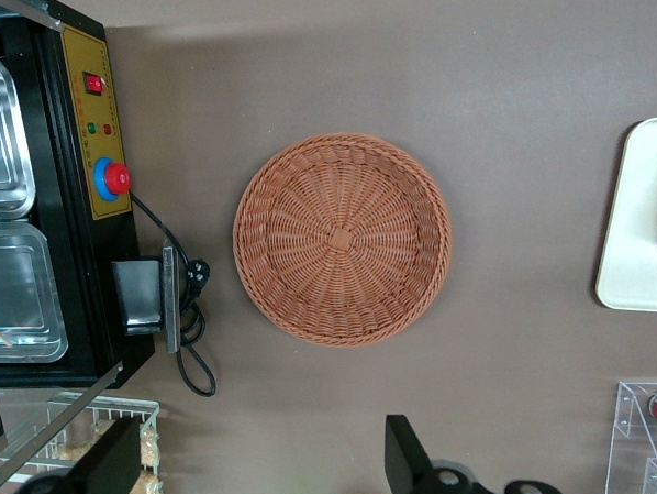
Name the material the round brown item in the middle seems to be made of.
Woven wicker or rattan.
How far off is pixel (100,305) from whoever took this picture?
~54.3 cm
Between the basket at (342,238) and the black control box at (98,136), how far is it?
~34.4 cm
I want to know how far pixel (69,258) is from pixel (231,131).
~26.5 cm
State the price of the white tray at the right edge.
Can't tell from the photo.
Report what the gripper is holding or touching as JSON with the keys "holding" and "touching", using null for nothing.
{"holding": null, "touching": null}
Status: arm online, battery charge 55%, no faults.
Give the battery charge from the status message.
55%
